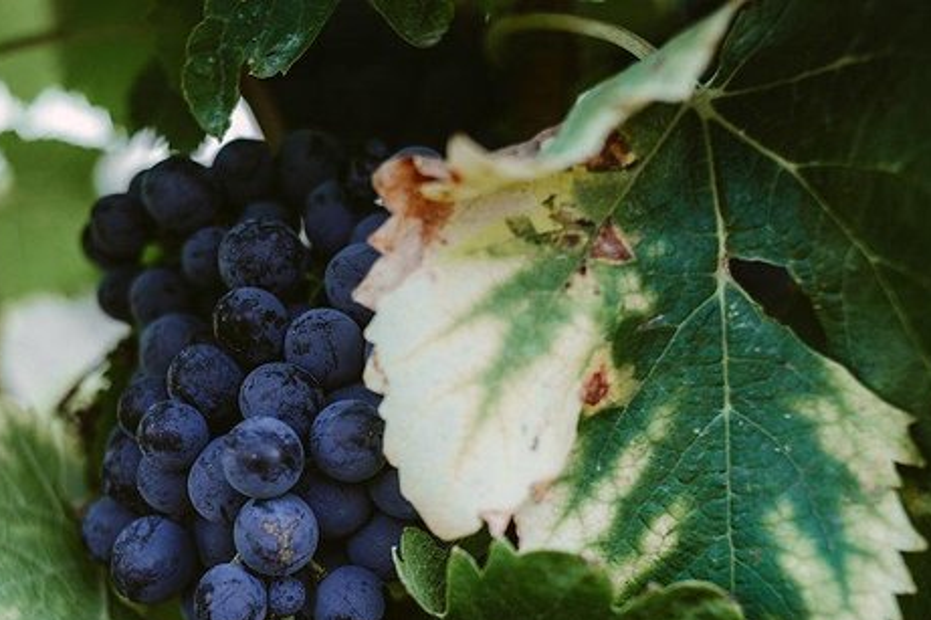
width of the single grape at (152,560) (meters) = 0.016
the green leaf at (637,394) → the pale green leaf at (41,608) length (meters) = 0.119
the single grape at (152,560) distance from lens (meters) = 0.341
